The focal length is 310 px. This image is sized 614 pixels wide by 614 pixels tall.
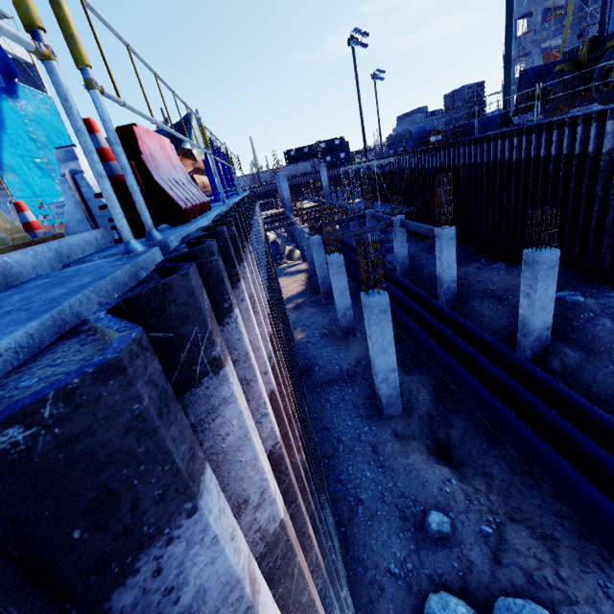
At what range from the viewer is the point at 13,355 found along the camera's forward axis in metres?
0.65

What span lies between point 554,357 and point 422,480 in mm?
5644

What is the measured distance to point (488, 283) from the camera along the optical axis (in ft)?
47.2

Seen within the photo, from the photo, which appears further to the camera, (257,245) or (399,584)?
(399,584)

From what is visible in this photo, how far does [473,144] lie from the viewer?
16.3 meters

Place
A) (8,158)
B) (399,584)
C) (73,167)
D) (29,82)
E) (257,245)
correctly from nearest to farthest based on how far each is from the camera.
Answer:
(73,167) < (257,245) < (399,584) < (8,158) < (29,82)

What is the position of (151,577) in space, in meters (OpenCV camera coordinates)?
(-0.28, 0.48, 0.55)

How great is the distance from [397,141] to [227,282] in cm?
2937

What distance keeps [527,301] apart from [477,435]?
171 inches

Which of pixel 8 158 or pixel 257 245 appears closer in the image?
pixel 257 245

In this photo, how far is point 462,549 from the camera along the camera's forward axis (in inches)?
251

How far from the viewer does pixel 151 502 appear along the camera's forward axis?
54cm

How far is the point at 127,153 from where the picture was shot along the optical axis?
2510mm

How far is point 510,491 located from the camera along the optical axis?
7613 millimetres

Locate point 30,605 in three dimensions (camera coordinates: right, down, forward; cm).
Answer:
(-36, 39, 40)

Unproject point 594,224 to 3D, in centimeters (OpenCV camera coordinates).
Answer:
(1051, -303, 1123)

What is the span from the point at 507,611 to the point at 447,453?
459 centimetres

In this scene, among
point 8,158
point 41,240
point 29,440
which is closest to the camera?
point 29,440

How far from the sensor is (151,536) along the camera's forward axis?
0.54m

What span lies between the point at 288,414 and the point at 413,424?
8442mm

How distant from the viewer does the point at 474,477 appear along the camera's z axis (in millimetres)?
8242

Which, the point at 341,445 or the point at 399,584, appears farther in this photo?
the point at 341,445

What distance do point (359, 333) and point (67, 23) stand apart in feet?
49.4
